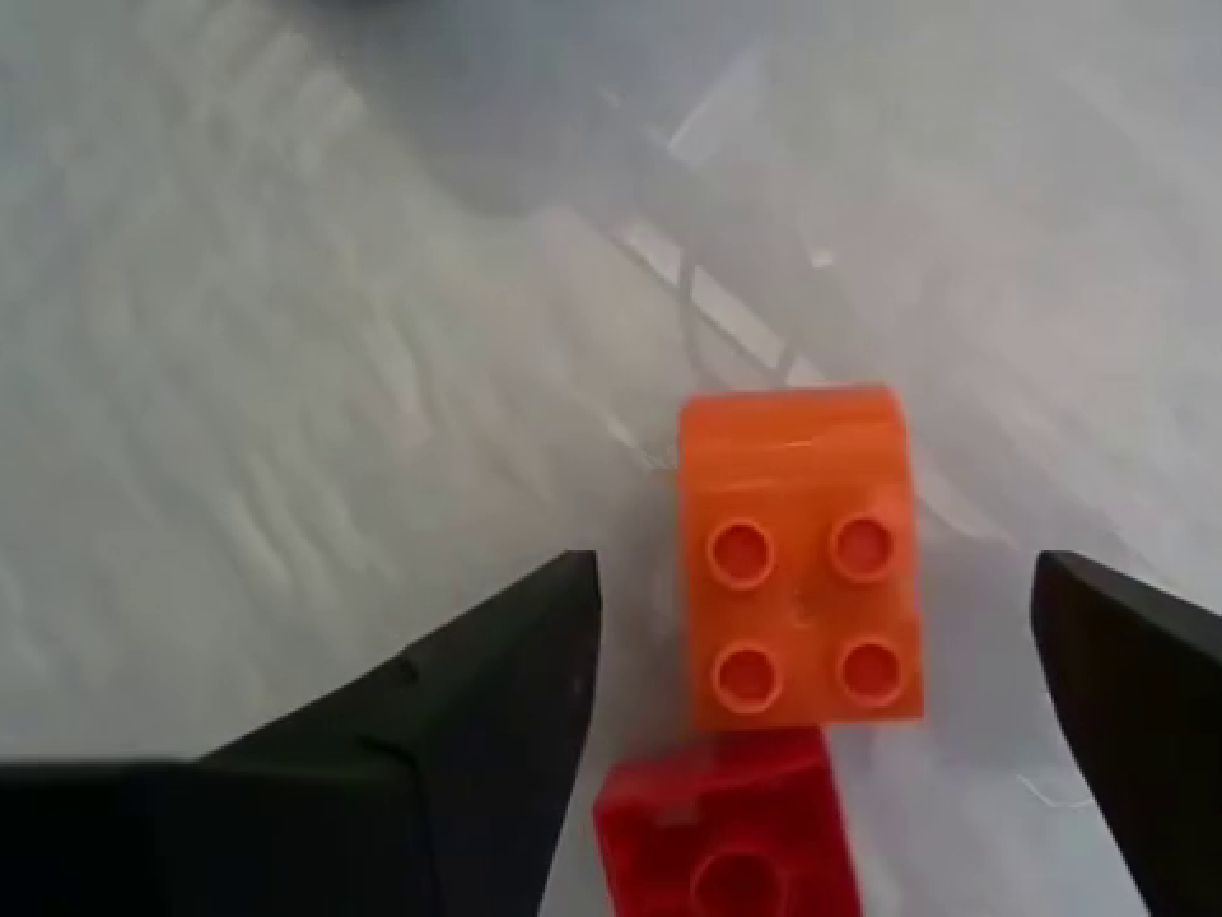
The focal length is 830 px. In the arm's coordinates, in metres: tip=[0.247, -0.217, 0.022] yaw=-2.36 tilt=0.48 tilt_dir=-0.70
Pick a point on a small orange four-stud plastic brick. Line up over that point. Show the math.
Small orange four-stud plastic brick: at (795, 462)
Where the gripper would land: (808, 596)
Offset right in the image ≈ -0.001 m
Offset up in the image ≈ 0.017 m
Image right, in the arm's axes = (cos(yaw), sin(yaw)) = (cos(-2.36), sin(-2.36)) = (-0.710, -0.704)
Image up, in the arm's axes = (-sin(yaw), cos(yaw)) = (0.704, -0.710)
Move = offset right × image right + offset up × image up = -0.001 × (-0.710, -0.704) + 0.017 × (0.704, -0.710) = (0.013, -0.011) m
Goal = tip + move = (0.247, -0.217) + (0.013, -0.011) = (0.260, -0.228) m
Length of the move = √(0.013² + (-0.011)²) = 0.017 m
Already lined up (within 0.02 m)? 0.017 < 0.02, so yes
